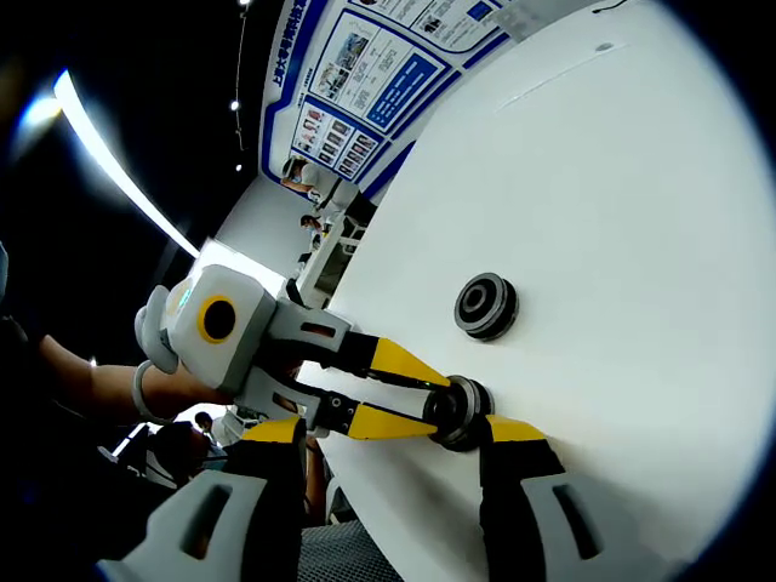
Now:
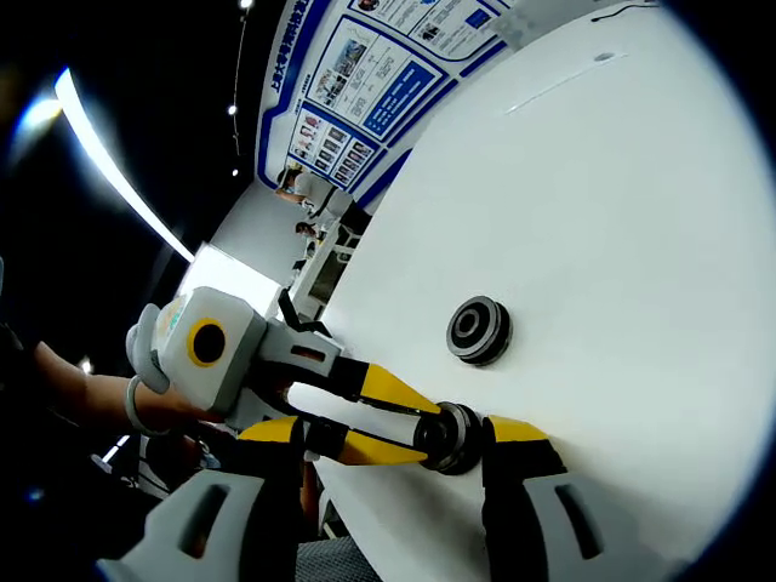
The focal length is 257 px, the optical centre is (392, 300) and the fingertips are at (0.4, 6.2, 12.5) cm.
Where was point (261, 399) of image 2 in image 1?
[270, 376]
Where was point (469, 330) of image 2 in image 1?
[476, 305]
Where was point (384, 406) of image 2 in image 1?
[394, 380]
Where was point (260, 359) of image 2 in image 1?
[269, 337]
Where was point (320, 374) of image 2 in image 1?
[330, 349]
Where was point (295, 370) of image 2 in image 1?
[305, 347]
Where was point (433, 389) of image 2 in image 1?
[442, 363]
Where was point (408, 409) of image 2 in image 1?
[417, 381]
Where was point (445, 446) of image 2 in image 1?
[454, 419]
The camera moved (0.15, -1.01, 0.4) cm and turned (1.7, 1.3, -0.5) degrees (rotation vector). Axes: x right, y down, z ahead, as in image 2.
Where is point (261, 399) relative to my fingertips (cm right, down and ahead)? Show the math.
Match in image 1: (270, 376)
Lens distortion: too large to triangulate
Depth by eye ≈ 13.2 cm
Right of the camera ≈ -7.9 cm
Down from the camera ≈ 6.0 cm
From the fingertips = (right, down, depth) - fingertips = (-7.9, 6.0, 13.2) - (0.4, 6.2, 12.5) = (-8.3, -0.2, 0.7) cm
Would closing now pinch that exact spot? no
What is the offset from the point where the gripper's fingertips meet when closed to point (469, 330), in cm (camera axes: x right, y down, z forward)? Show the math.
Match in image 1: (476, 305)
Lens distortion: small
With the camera's turn undone = (476, 305) rotated by (-1.7, -1.3, 0.5) degrees = (470, 313)
Disparity in y = 313 - 330 = -17 px
Pixels from centre = 313 - 300 = 13 px
Depth = (focal length × move down - pixels from centre × move ahead) / disparity = (257 × (-1.01) - 13 × 0.4) / (-17) = (-259.57 - 5.2) / (-17) = -264.77 / (-17) = 15.6 cm
Right of the camera = (x - centre x) × depth / focal length = (469 - 392) × 15.6 / 257 = 4.7 cm
Down from the camera = (y - centre y) × depth / focal length = (330 - 300) × 15.6 / 257 = 1.8 cm
From the fingertips = (right, down, depth) - fingertips = (4.7, 1.8, 15.6) - (0.4, 6.2, 12.5) = (4.3, -4.4, 3.1) cm
Would closing now pinch that exact spot? no
